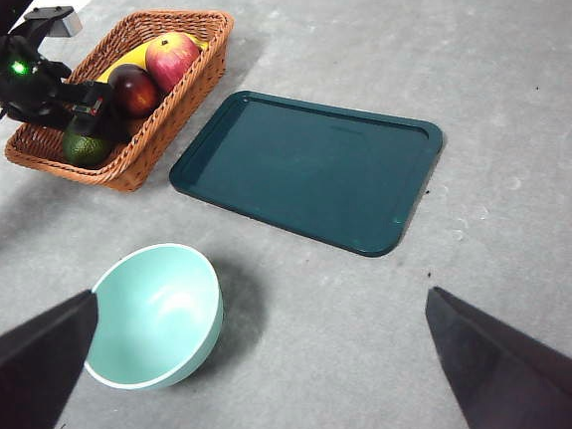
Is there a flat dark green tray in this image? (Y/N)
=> Y
